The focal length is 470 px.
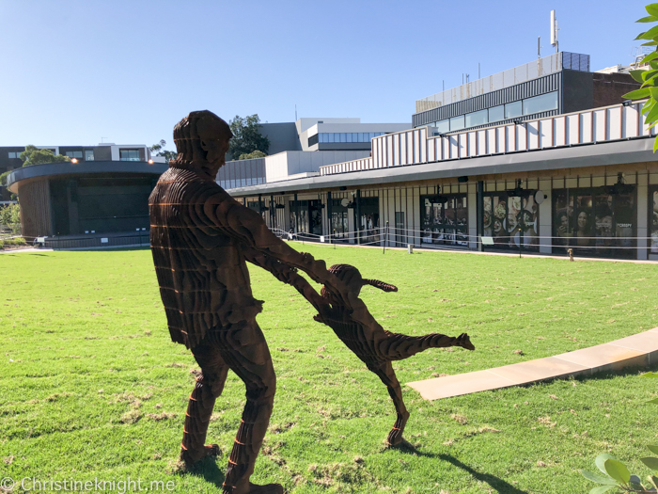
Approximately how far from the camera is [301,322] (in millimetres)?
8055

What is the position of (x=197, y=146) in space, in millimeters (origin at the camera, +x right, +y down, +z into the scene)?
(-801, -615, 2875)

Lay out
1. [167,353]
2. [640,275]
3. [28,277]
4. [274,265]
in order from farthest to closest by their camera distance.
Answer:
[28,277] > [640,275] > [167,353] > [274,265]

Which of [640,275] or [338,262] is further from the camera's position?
[338,262]

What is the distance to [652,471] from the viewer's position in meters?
3.38

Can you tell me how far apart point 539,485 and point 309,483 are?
1.58 meters

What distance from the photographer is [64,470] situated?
3291mm

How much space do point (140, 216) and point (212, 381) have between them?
145 feet

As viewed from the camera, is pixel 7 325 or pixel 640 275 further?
pixel 640 275

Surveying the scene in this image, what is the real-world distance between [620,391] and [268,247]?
164 inches

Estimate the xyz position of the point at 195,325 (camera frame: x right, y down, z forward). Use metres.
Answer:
(-0.80, 0.47, 2.82)

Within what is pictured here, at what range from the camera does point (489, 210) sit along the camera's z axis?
22.0m

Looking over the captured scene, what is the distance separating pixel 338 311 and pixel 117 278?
12.7m

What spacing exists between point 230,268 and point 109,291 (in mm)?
10141

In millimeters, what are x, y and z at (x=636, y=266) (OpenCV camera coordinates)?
(9050, 580, 13828)

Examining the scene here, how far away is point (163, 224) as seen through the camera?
286 cm

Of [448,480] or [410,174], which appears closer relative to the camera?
[448,480]

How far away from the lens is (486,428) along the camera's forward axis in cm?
404

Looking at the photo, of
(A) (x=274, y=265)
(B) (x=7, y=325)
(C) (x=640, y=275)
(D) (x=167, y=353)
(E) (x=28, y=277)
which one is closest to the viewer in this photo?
(A) (x=274, y=265)

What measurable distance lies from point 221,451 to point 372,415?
1428 mm

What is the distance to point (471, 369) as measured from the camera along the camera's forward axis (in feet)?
18.4

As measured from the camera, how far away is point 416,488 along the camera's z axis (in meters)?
3.20

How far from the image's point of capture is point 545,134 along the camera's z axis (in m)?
18.8
